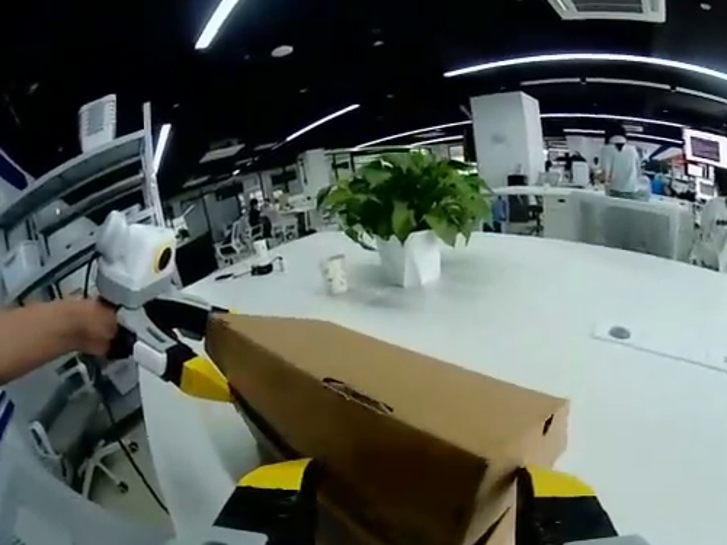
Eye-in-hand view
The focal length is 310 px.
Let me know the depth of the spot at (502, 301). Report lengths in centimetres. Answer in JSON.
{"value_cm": 54.2}
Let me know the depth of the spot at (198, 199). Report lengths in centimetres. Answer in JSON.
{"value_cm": 607.7}
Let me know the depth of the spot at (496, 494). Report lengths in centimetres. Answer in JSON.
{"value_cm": 7.6}
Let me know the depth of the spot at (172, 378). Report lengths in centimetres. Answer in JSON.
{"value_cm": 19.3}
